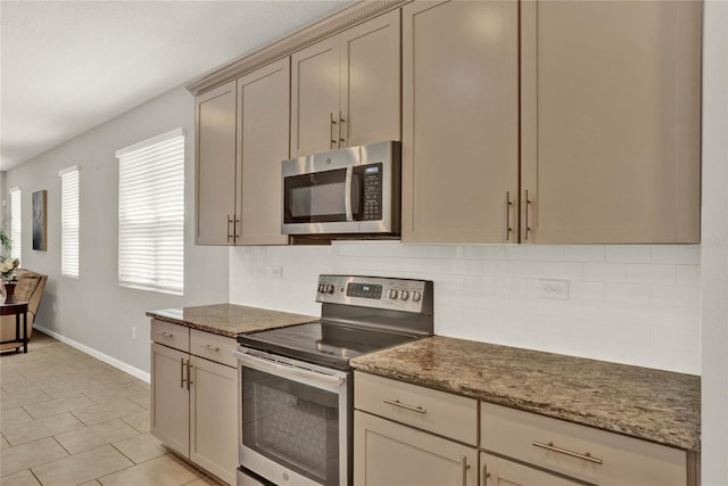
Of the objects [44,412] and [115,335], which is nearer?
[44,412]

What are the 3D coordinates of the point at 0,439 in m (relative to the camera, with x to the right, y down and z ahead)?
(-2.50, 1.35, 3.15)

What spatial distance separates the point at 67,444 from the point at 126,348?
1716 millimetres

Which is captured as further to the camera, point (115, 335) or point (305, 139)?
point (115, 335)

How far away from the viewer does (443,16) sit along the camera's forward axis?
1849 mm

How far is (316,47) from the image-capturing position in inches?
93.0

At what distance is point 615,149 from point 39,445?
12.3ft

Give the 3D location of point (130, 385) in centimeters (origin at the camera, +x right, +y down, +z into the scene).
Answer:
(-220, 134, 430)

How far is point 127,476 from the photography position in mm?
2660

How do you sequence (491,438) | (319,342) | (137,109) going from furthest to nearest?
(137,109)
(319,342)
(491,438)

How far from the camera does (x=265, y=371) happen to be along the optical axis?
2.13m

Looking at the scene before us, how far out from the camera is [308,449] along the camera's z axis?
6.49 ft

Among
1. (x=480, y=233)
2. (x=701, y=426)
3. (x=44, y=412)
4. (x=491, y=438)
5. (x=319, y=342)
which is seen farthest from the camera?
(x=44, y=412)

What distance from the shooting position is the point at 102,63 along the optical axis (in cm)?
338

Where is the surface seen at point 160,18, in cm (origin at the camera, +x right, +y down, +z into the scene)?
(-119, -132, 269)

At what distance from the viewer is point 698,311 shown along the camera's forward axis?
1.54 metres

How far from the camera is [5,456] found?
2.90m

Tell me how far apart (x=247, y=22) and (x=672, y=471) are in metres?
2.89

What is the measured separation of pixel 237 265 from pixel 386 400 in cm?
199

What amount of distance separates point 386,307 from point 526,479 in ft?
3.67

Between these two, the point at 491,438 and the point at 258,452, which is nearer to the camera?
the point at 491,438

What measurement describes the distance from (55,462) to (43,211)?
5.16 meters

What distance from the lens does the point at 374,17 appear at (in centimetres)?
209
